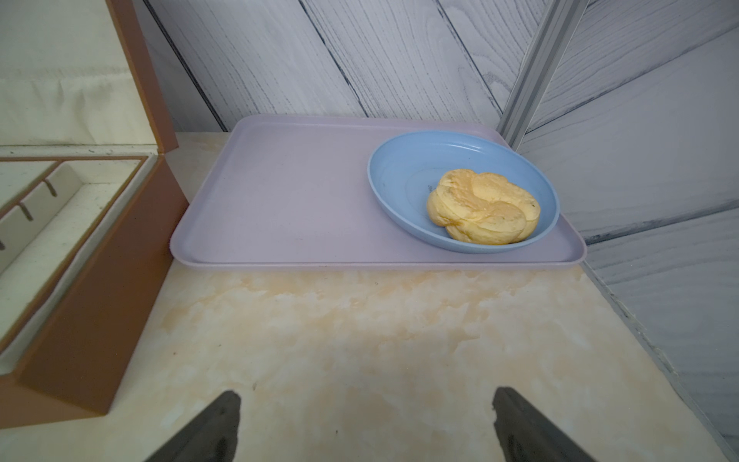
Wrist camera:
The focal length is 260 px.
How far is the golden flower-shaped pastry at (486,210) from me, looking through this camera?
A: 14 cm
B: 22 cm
B
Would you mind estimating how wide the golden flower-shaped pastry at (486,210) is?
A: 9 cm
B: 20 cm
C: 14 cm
A
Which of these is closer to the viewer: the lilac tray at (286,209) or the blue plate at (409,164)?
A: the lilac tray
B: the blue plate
A
